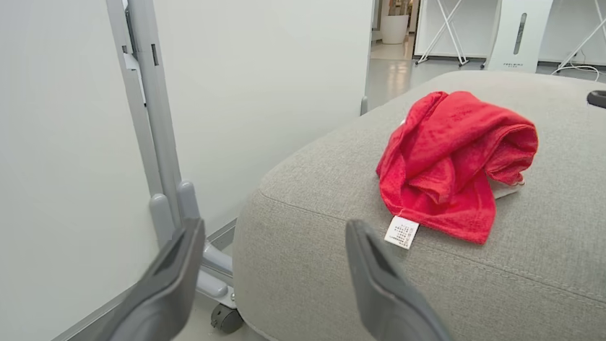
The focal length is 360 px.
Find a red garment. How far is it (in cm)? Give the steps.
Position in the image: (464, 140)
Edge pixels: (427, 226), (481, 102)
Apparent size = sqrt((481 - 427)**2 + (226 - 102)**2) = 135 px
Real size ~ 13.7 cm
Depth = focal length * real size / apparent size = 360 * 13.7 / 135 = 36.5 cm
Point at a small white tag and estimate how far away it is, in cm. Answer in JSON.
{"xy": [400, 234], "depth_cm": 33.9}
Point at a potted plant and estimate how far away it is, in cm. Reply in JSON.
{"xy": [397, 26], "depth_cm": 418.7}
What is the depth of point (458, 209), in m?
0.34
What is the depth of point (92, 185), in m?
0.55
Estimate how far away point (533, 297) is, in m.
0.29
